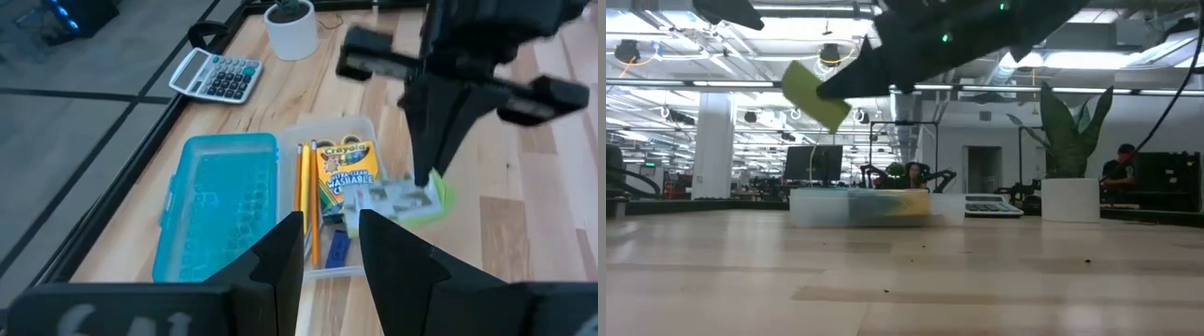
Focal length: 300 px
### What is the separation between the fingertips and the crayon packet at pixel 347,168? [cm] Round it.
About 27 cm.

